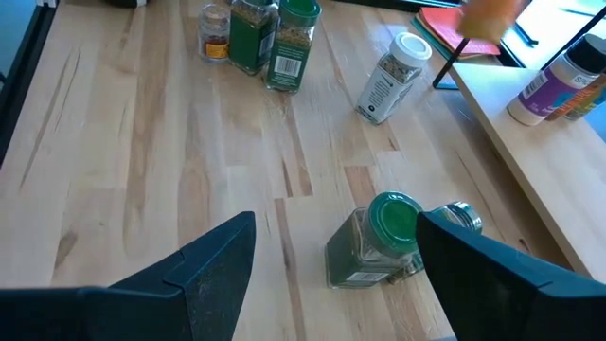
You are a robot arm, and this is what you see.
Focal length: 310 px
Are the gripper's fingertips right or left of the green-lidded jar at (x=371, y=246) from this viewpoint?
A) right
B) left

B) left

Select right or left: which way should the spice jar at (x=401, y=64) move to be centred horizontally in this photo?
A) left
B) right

A) left

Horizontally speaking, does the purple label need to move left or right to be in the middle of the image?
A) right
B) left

B) left

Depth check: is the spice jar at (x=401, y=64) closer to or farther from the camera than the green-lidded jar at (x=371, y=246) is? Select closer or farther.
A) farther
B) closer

A) farther

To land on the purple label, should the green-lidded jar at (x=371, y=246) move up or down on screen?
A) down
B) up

B) up

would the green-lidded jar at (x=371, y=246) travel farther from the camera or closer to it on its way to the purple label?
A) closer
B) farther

B) farther

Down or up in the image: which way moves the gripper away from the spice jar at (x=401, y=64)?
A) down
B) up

A) down

